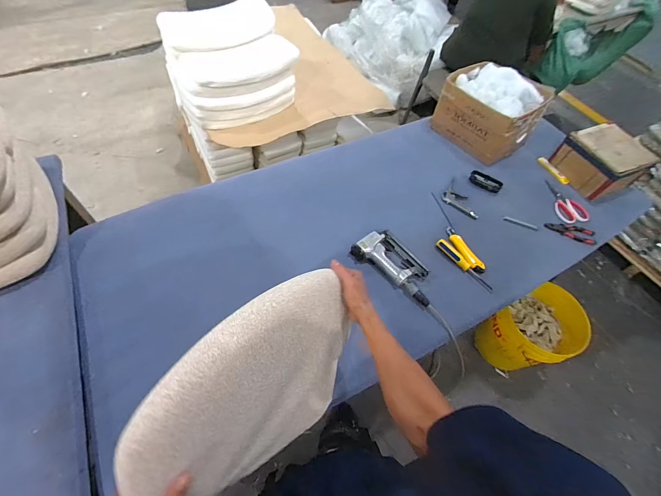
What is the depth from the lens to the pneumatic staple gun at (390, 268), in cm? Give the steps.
Opposite edges: (350, 248), (429, 303)
Physical size across the line of sight ≈ 27.7 cm
Apparent size = √((429 − 350)² + (303 − 248)²) = 96 px
Focal length ≈ 320 px
Distance from the camera = focal length × physical size / apparent size = 320 × 27.7 / 96 = 92.3 cm
